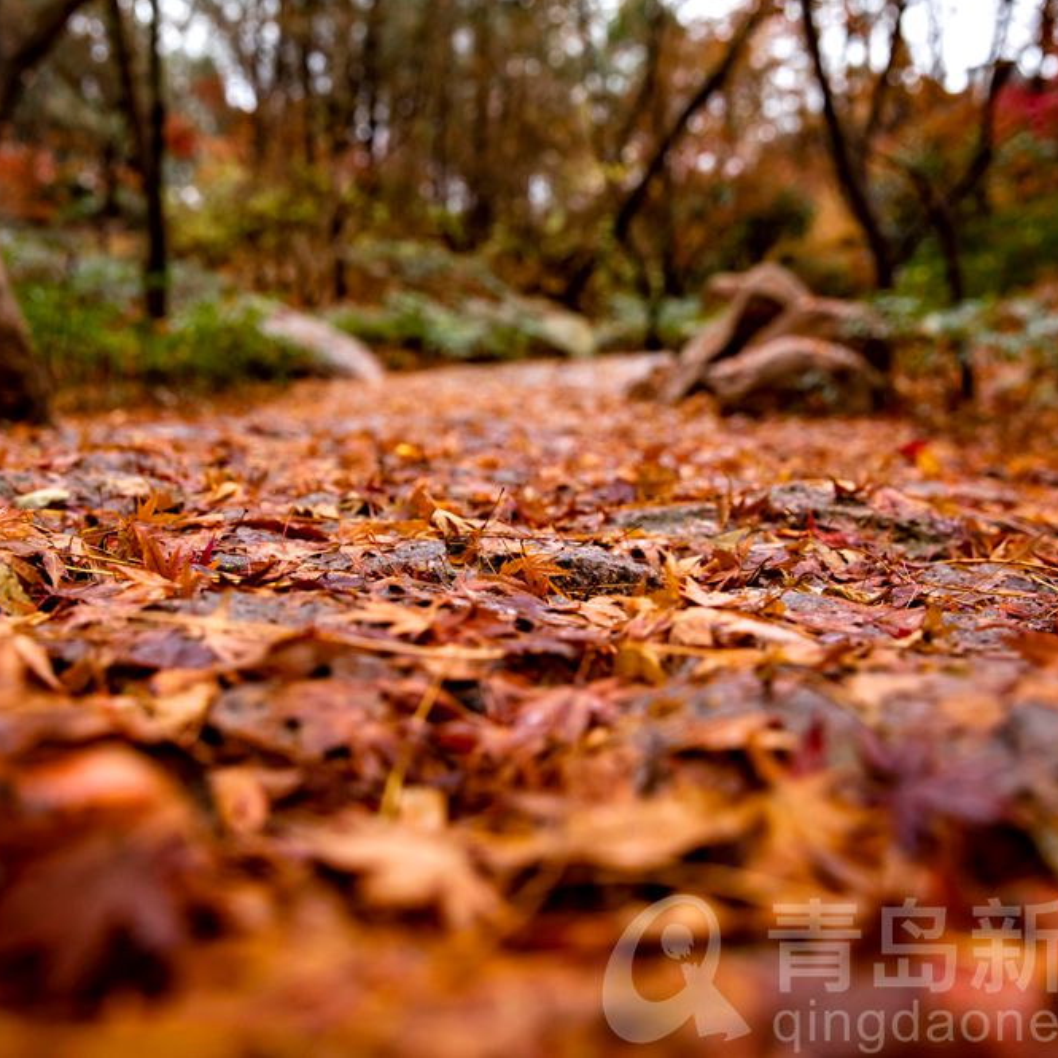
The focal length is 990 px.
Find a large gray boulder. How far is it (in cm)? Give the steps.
Position in the image: (796, 381)
Opposite edges: (705, 379), (883, 382)
Size in pixels = sqrt((883 - 705)**2 + (382 - 379)**2) = 178 px
Physical size ~ 54.2 cm
Distance = focal length * physical size / size in pixels = 990 * 54.2 / 178 = 301.4 cm
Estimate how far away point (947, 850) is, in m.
0.710
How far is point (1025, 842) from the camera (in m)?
0.726
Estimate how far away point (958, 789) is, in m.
0.727
